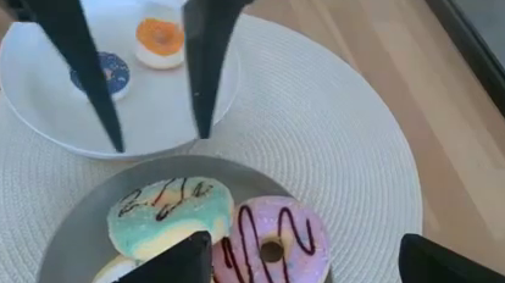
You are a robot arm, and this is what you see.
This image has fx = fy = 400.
(1) Moving sideways, through which edge could the small orange donut at pixel (161, 37) leave the frame after the shorter trip: left or right?
Solution: left
(2) If the photo were rotated 180 degrees, which side would the grey plate at pixel (65, 254) end up on, right or left?
Solution: right
(3) Suppose a robot must pull the small orange donut at pixel (161, 37), not push it, so it ends up further off-centre in the image. Which side of the small orange donut at pixel (161, 37) should the gripper hold, left or right?
Solution: left
